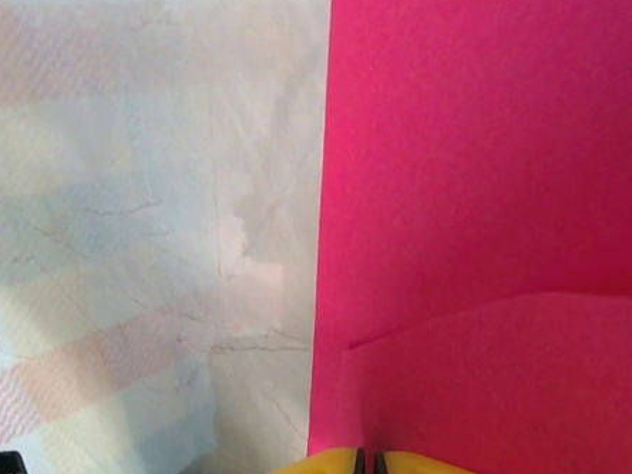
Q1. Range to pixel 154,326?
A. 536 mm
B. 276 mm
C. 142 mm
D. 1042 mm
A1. C. 142 mm

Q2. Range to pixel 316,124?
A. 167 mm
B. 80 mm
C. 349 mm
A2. B. 80 mm

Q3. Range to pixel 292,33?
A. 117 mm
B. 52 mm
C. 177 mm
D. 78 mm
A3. D. 78 mm

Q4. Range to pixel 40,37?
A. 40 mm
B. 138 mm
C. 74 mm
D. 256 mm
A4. B. 138 mm

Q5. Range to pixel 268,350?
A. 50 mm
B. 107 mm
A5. B. 107 mm

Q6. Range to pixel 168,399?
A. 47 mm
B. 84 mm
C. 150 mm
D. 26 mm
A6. C. 150 mm

